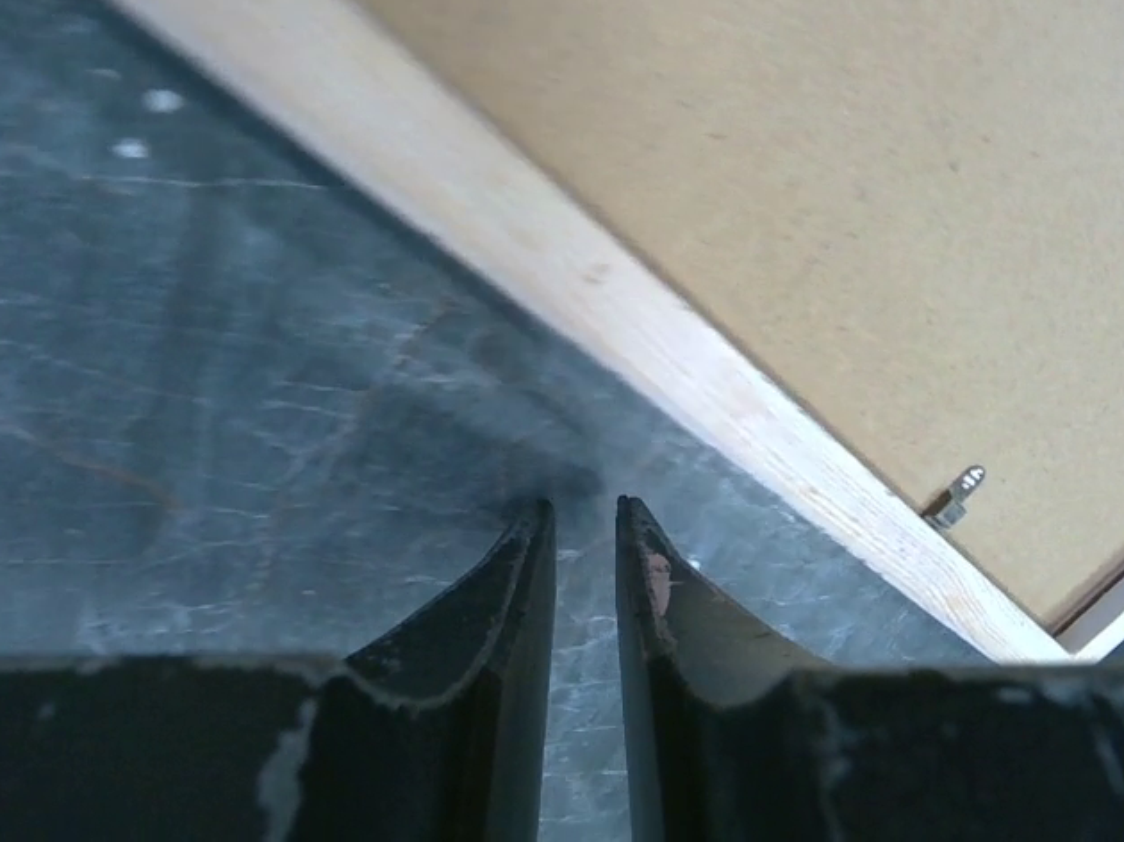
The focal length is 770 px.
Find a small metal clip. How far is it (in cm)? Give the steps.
Position in the image: (944, 512)
Edge pixels: (932, 525), (984, 474)
Size in the image = sqrt((984 - 932)^2 + (525 - 474)^2) = 73 px
Real size: about 1.7 cm
Depth = focal length * real size / size in the image = 770 * 1.7 / 73 = 17.9 cm
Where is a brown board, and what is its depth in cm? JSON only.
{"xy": [971, 189], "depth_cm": 13.7}
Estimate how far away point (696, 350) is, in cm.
13.4
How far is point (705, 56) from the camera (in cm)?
10.8
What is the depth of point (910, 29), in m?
0.117
